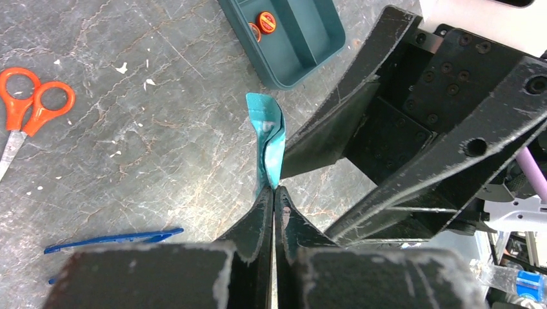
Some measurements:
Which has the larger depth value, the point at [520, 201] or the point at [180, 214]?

point at [520, 201]

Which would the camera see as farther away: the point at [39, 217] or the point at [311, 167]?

point at [39, 217]

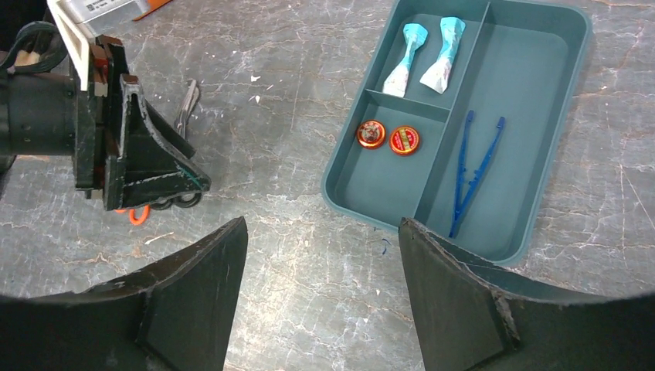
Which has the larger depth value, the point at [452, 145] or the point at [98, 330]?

point at [452, 145]

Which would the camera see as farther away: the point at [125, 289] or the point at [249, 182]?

point at [249, 182]

